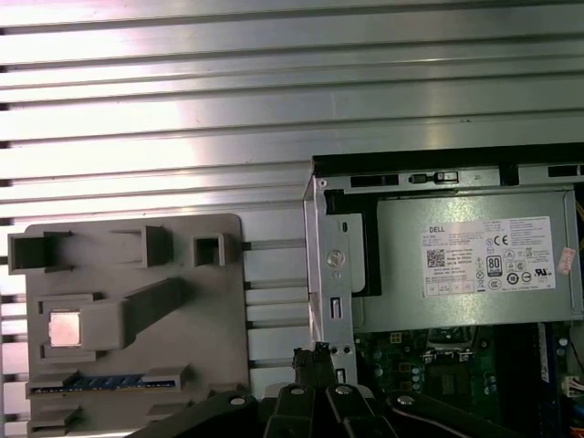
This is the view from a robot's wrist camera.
The range from the camera to the spot at pixel 118,279 is 360 mm.
The range from the camera to the spot at pixel 435,334 is 345 mm.
Measured in 3D, the distance from the spot at pixel 255,134 to the spot at pixel 479,355 is 311 mm.
